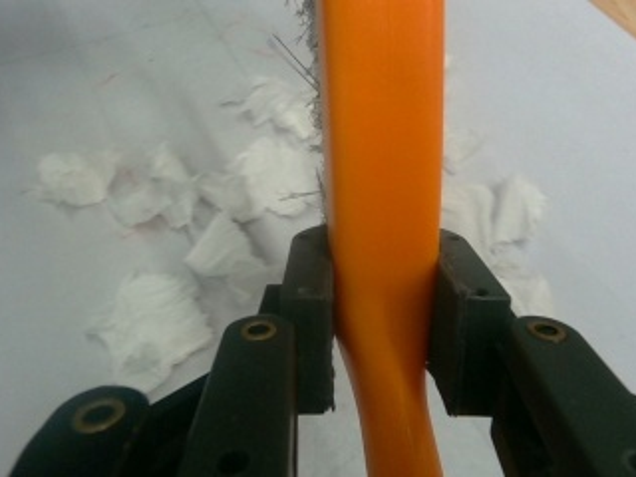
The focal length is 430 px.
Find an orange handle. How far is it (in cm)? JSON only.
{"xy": [380, 34], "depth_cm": 7.6}
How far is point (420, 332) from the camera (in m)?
0.091
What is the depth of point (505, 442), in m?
0.072
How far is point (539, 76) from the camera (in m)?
0.314
